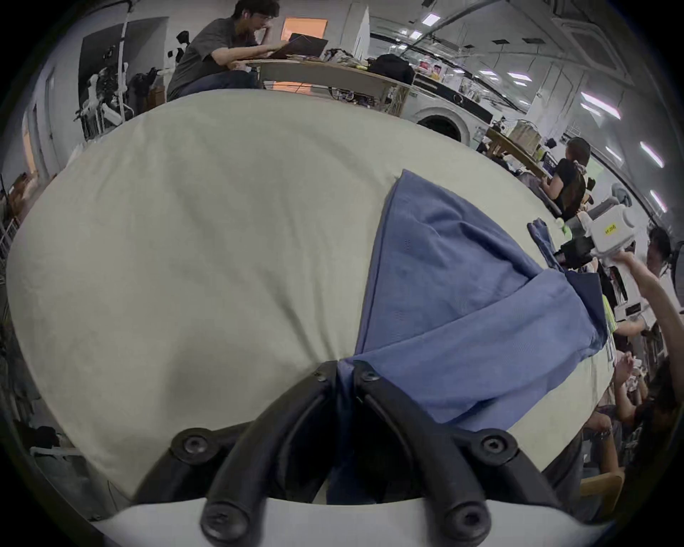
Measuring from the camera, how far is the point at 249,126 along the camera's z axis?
0.250 metres

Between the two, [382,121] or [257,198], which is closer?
[257,198]

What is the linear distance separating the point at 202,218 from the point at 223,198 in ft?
0.090

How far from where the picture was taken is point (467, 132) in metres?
0.951

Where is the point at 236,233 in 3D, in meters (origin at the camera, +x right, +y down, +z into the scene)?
(-0.077, -0.029, 0.133)

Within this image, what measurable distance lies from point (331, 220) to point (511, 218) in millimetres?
387

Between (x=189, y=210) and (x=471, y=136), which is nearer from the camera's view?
(x=189, y=210)

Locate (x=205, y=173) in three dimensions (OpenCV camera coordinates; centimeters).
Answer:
(-14.1, -10.4, 16.1)

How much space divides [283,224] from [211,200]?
0.240ft

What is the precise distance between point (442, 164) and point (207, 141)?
0.422m

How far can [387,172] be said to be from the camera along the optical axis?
9.32 inches

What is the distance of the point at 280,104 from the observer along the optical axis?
0.392m

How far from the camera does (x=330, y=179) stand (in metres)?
0.193

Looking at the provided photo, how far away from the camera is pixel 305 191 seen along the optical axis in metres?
0.173

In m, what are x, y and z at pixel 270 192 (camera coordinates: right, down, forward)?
(-0.063, -0.072, 0.162)

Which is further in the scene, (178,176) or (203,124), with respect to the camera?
(203,124)

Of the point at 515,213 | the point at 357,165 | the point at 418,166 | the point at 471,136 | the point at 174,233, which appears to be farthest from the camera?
the point at 471,136

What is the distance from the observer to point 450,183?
0.288 m

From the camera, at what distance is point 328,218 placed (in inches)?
6.30

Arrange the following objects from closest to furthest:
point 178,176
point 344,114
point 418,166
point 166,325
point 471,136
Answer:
point 166,325, point 178,176, point 418,166, point 344,114, point 471,136

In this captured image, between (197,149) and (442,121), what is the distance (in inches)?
54.85

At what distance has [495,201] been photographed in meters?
0.325

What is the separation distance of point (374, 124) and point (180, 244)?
516 millimetres
